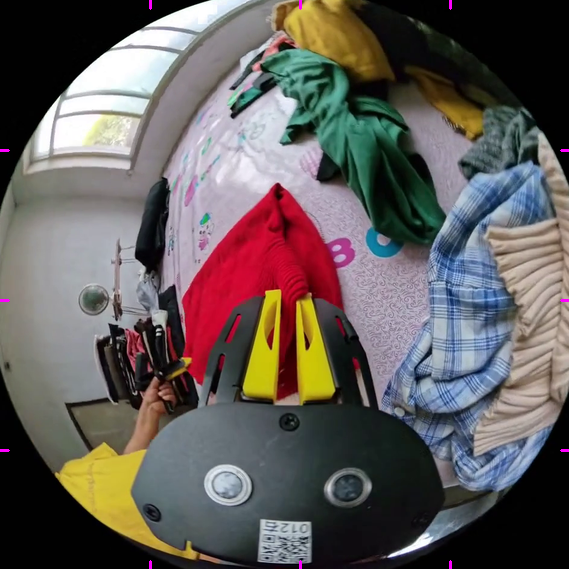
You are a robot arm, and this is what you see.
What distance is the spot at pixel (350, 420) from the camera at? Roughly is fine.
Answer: Approximately 0.04 meters.
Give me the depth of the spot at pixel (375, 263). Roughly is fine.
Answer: Approximately 0.19 meters.
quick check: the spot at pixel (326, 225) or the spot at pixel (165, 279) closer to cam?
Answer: The spot at pixel (326, 225).
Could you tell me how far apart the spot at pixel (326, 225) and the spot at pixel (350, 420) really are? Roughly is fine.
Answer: Approximately 0.23 meters.
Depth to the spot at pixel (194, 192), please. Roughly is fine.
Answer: Approximately 0.55 meters.
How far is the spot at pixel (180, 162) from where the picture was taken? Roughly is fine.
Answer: Approximately 0.84 meters.
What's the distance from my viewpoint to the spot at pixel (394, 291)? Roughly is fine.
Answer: Approximately 0.17 meters.
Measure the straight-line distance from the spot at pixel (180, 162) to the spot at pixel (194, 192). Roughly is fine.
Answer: Approximately 0.64 meters.
